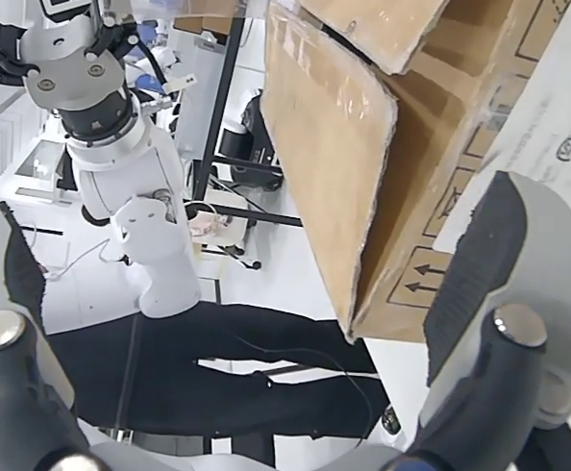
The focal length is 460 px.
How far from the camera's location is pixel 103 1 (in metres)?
0.293

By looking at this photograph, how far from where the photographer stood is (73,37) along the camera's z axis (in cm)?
30.3

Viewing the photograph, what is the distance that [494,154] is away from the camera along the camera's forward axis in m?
0.179

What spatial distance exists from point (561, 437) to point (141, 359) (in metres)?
1.073

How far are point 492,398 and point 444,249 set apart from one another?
0.143 metres

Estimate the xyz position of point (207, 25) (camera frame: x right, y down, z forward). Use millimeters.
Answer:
(-178, -451, 977)

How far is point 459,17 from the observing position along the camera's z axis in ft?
0.561

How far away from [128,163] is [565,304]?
389 mm

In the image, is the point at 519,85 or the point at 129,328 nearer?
the point at 519,85

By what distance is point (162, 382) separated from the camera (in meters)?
1.065

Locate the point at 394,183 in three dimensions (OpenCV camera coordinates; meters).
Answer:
(0.048, -0.021, 0.210)

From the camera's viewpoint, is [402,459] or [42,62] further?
[42,62]

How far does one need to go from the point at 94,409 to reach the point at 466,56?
1.042m

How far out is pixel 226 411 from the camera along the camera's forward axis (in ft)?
3.613

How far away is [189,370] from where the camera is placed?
1097mm

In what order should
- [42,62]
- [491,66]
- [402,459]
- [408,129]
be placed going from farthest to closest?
[42,62] → [408,129] → [491,66] → [402,459]

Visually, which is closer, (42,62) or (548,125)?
(548,125)

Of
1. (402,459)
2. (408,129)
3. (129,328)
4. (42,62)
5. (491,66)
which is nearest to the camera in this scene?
(402,459)

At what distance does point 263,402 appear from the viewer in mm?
1137

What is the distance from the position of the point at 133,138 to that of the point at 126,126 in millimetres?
13

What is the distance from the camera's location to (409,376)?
1.587ft

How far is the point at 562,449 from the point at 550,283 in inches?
1.06

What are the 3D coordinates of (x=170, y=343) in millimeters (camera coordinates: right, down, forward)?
(-264, 250, 1107)
